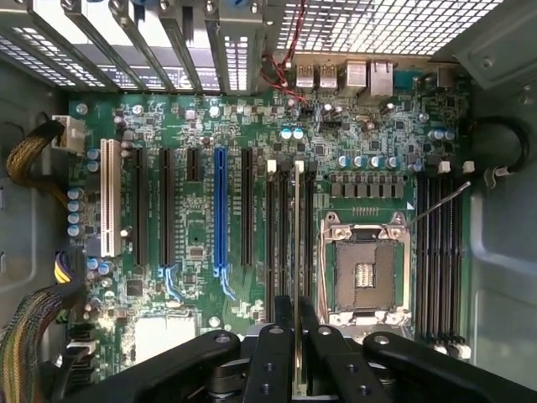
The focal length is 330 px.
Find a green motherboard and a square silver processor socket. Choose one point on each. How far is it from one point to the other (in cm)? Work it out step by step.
Green motherboard: at (192, 126), depth ≈ 25.7 cm
Square silver processor socket: at (366, 273), depth ≈ 26.7 cm
Gap in the image plane ≈ 18.1 cm
Depth gap = 26.7 - 25.7 = 1.0 cm
Straight-line distance = √(gap in the image plane² + depth gap²) = √(18.1² + 1.0²) = 18.1 cm
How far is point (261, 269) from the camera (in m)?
0.26
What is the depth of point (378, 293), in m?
0.27
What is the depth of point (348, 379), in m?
0.08
